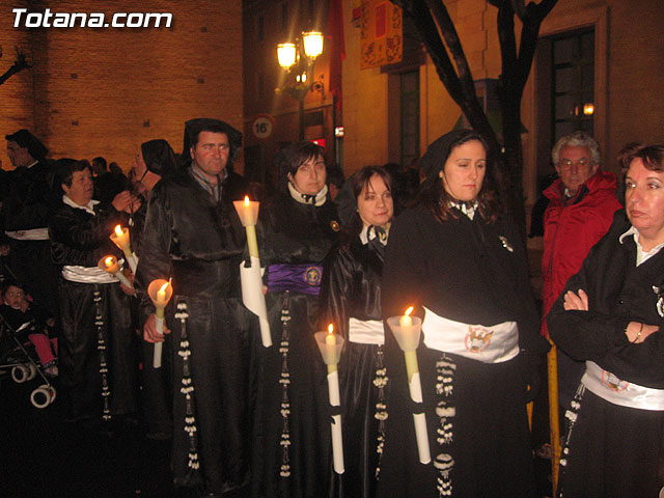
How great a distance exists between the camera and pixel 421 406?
256 cm

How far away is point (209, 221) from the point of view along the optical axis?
4336 mm

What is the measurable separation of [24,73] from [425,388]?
79.2 ft

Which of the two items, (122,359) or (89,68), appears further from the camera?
(89,68)

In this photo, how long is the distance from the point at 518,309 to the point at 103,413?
4.16m

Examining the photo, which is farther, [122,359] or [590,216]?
[122,359]

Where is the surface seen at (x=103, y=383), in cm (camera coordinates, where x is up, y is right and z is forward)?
(-120, -205, 583)

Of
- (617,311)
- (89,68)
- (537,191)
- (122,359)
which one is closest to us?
(617,311)

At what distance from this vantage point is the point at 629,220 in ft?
9.52

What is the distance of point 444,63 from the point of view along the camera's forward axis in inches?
336

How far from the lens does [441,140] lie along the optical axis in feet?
10.4

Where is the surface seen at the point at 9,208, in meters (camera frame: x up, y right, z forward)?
(0.48, -3.74, 7.57)

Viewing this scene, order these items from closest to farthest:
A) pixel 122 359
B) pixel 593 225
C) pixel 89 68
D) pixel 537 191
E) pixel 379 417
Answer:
pixel 379 417 < pixel 593 225 < pixel 122 359 < pixel 537 191 < pixel 89 68

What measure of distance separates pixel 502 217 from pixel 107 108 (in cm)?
2254

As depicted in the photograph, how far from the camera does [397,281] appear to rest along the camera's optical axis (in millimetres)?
3070

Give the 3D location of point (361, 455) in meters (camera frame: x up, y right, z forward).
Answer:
(-1.21, 0.17, 3.80)

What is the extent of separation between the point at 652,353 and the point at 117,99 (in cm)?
2334

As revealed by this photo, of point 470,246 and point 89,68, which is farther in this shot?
point 89,68

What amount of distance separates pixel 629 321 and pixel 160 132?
73.7ft

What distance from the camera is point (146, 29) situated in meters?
23.7

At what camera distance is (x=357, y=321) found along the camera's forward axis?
12.4ft

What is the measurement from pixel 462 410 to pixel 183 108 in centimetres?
2189

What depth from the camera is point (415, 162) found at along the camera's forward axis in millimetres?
14070
